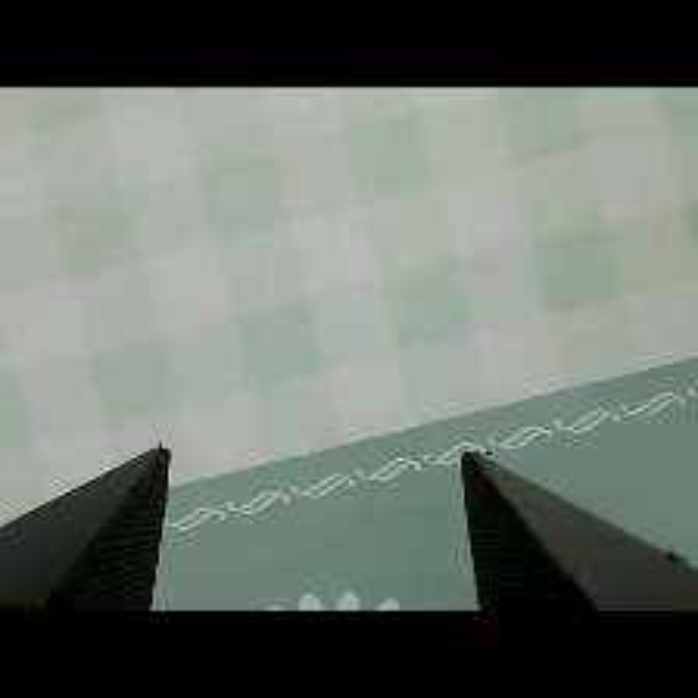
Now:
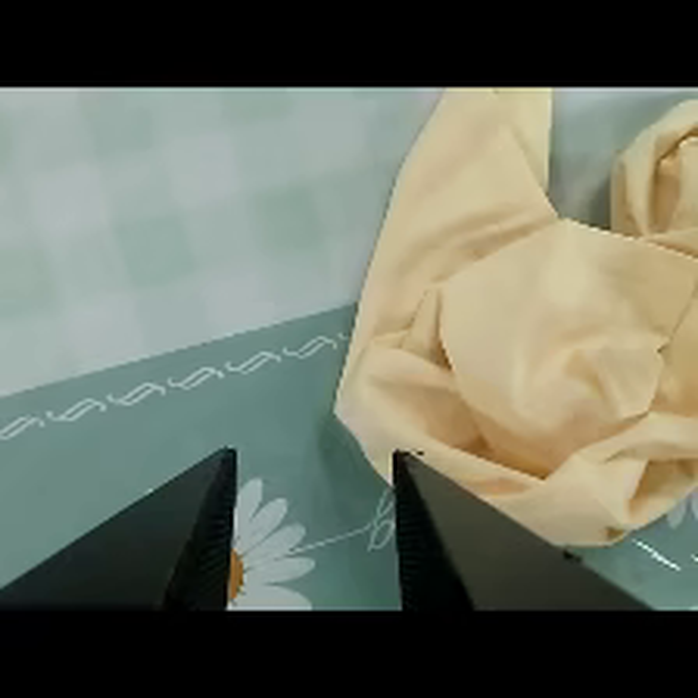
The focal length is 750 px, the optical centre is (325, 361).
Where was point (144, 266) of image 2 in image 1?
[279, 360]
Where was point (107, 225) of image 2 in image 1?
[240, 315]
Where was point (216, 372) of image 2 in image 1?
[356, 479]
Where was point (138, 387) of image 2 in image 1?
[270, 494]
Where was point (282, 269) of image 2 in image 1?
[432, 363]
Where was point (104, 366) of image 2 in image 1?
[234, 469]
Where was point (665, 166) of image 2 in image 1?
out of view
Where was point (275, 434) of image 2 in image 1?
[421, 551]
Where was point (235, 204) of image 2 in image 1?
[380, 289]
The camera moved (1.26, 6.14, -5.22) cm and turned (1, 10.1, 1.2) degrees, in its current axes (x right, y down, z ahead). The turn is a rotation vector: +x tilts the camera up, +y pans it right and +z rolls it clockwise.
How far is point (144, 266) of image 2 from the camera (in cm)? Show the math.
Same point in image 1: (279, 360)
Lens distortion: small
Without the rotation = (279, 360) rotated by (-1, -10.1, -1.2) degrees = (144, 376)
Shift in y = 376 - 266 = 110 px
Pixels from centre = 376 - 361 = 15 px
Depth = (focal length * move down - pixels from centre * move ahead) / shift = (750 * 6.14 - 15 * (-5.22)) / 110 = (4605 - (-78.3)) / 110 = 4683.3 / 110 = 42.6 cm
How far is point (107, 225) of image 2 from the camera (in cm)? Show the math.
Same point in image 1: (240, 315)
Lens distortion: small
Without the rotation = (240, 315) rotated by (-1, -10.1, -1.2) degrees = (101, 330)
Shift in y = 330 - 225 = 105 px
Pixels from centre = 330 - 361 = -31 px
Depth = (focal length * move down - pixels from centre * move ahead) / shift = (750 * 6.14 - (-31) * (-5.22)) / 105 = (4605 - 161.82) / 105 = 4443.18 / 105 = 42.3 cm
